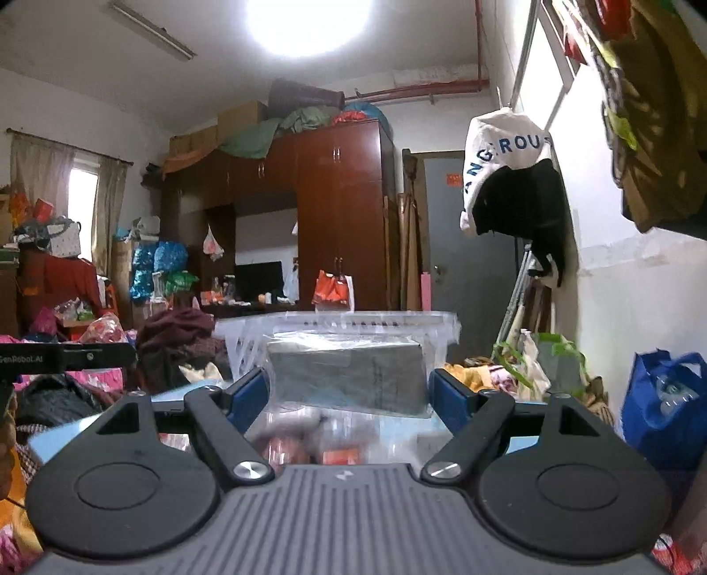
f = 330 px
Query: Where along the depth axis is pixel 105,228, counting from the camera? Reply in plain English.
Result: 2.99 m or so.
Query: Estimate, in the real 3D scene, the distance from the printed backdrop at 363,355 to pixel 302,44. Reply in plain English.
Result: I can't spot any printed backdrop.
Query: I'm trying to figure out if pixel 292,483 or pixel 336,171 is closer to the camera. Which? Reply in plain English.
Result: Pixel 292,483 sits closer.
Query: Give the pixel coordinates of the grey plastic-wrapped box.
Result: 349,376
